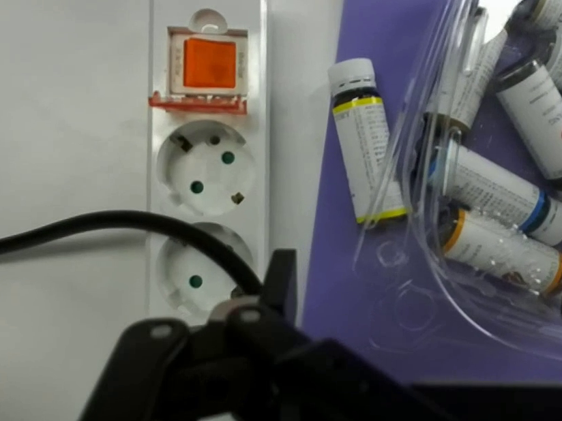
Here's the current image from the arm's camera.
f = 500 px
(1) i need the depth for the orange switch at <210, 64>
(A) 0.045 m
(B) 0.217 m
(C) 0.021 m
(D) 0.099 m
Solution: (B) 0.217 m
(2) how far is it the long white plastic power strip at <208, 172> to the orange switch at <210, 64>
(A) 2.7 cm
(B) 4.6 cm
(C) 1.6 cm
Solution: (B) 4.6 cm
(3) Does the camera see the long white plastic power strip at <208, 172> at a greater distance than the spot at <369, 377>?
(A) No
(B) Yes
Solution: (B) Yes
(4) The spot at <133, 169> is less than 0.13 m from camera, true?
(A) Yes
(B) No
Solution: (B) No
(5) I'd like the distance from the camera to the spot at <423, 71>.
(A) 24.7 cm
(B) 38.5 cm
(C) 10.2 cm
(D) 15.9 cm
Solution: (A) 24.7 cm
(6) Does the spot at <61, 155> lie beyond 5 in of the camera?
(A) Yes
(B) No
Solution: (A) Yes
